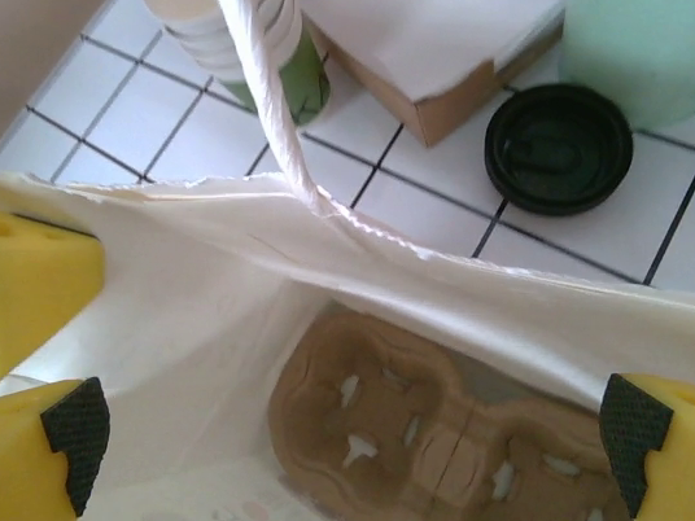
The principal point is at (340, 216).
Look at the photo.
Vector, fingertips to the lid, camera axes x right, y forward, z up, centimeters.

(14.5, 25.0, 8.1)

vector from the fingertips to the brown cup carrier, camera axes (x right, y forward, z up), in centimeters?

(5.4, 18.1, -8.2)

